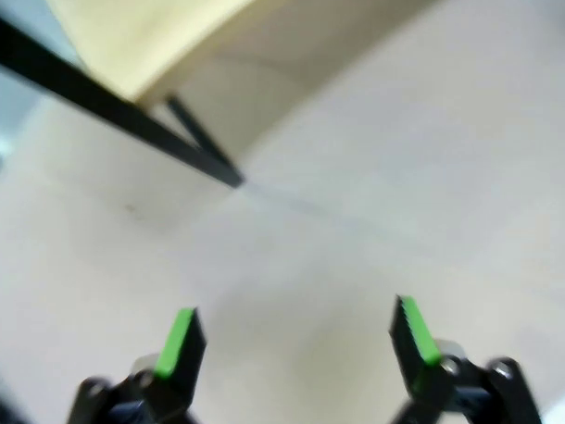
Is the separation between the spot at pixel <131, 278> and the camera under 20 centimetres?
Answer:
No.
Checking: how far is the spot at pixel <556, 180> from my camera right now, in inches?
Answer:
9.6 inches.
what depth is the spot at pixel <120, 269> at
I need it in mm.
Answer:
278 millimetres.
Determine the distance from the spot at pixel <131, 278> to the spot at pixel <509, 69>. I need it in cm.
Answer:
41.3 centimetres.
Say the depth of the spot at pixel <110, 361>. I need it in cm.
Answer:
27.2 centimetres.
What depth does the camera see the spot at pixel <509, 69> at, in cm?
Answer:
25.6 centimetres.
